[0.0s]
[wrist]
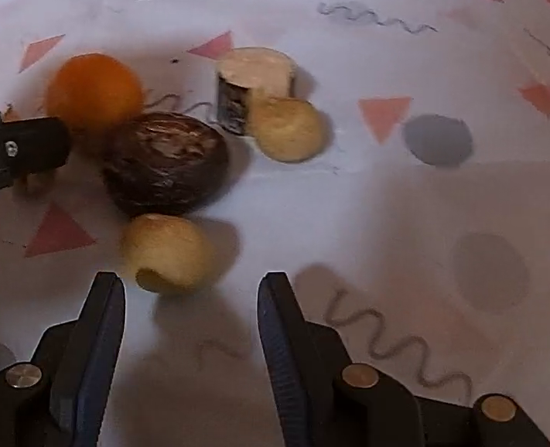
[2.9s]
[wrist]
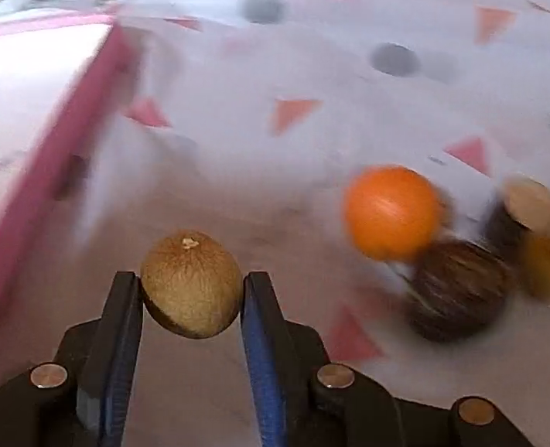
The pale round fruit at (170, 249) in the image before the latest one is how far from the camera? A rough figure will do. It's 0.14 meters away.
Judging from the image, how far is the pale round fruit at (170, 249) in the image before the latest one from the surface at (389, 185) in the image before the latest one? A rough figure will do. About 0.08 meters apart.
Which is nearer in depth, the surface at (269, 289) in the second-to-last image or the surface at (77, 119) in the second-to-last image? The surface at (269, 289) in the second-to-last image is nearer the lens.
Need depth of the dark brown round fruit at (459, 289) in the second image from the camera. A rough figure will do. The camera is 0.17 meters from the dark brown round fruit at (459, 289) in the second image.
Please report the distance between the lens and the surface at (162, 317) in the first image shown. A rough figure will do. I'd say 0.14 meters.
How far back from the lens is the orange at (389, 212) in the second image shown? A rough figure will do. The orange at (389, 212) in the second image shown sits about 0.18 meters away.
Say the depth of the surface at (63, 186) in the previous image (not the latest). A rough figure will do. Approximately 0.17 meters.
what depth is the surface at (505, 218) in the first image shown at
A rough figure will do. That's 0.16 meters.
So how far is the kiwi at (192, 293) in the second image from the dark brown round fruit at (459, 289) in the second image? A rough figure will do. About 0.11 meters apart.
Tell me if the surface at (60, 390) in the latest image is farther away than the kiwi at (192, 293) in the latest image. no
